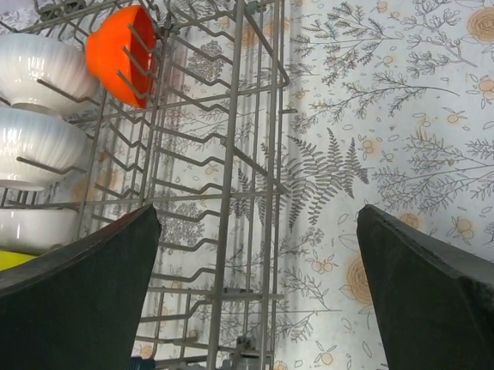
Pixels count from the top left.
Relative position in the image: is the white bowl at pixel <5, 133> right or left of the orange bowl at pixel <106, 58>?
Left
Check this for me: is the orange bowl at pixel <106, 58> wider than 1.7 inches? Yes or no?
Yes
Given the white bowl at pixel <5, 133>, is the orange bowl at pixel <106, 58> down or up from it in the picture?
Up
